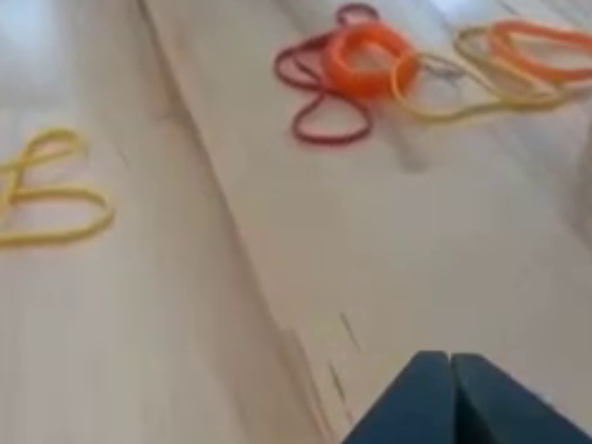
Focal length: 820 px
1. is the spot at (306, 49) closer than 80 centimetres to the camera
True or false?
True
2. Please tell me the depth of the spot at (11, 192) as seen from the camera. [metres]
0.314 metres
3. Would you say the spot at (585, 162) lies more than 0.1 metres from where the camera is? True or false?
True
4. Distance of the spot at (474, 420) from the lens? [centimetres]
8.2 centimetres
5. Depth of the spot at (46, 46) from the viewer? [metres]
0.411 metres
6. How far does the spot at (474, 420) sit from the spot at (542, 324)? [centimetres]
17.8 centimetres
